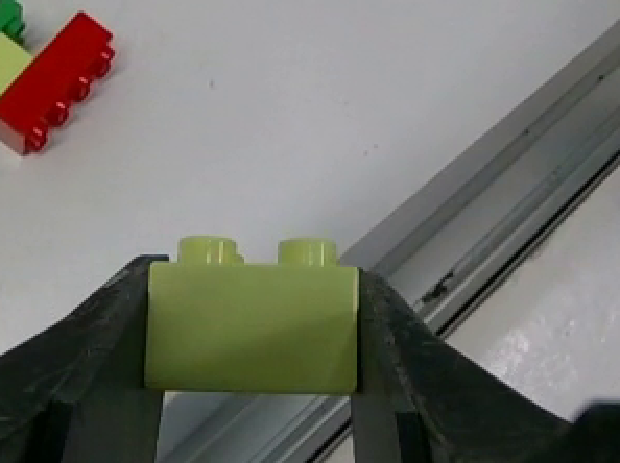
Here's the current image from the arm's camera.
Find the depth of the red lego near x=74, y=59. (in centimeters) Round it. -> around 36 centimeters
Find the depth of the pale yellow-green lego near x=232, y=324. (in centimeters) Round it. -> around 13 centimeters
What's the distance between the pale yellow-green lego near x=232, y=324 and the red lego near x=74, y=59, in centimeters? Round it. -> around 26 centimeters
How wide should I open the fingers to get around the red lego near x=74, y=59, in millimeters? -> around 25 millimeters
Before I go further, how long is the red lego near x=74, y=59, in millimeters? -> around 67 millimeters
